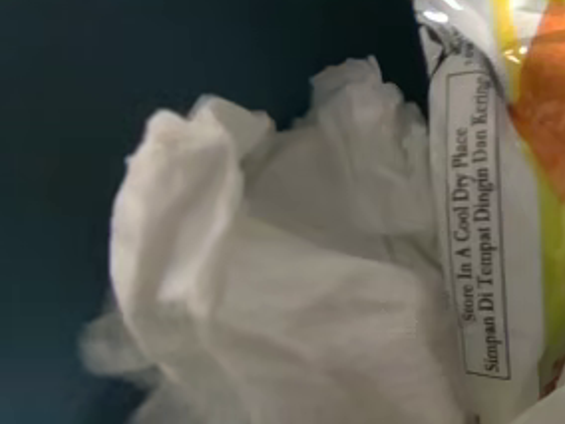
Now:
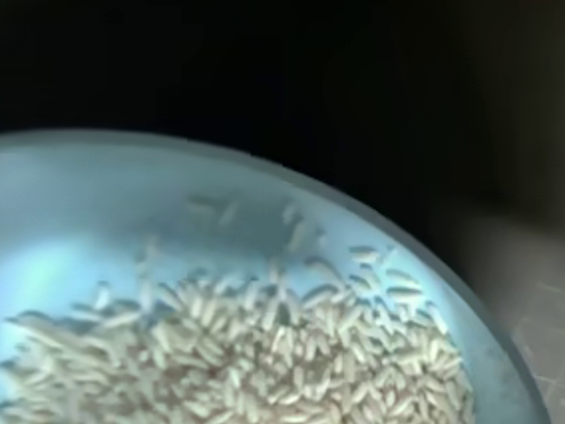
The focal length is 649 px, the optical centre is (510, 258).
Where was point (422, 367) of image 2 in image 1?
out of view
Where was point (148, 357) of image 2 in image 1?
out of view
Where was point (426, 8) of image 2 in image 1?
out of view
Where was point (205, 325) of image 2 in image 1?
out of view
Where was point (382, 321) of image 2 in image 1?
out of view
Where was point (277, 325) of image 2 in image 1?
out of view
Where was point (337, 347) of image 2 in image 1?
out of view
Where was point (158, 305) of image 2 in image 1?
out of view
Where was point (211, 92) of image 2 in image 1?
out of view
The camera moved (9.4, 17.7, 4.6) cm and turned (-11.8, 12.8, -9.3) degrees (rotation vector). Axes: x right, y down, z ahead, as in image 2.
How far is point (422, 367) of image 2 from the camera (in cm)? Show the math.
Same point in image 1: out of view, so can't triangulate
Depth by eye ≈ 12.6 cm
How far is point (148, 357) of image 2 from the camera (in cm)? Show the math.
Same point in image 1: out of view, so can't triangulate
Depth by eye ≈ 12.0 cm
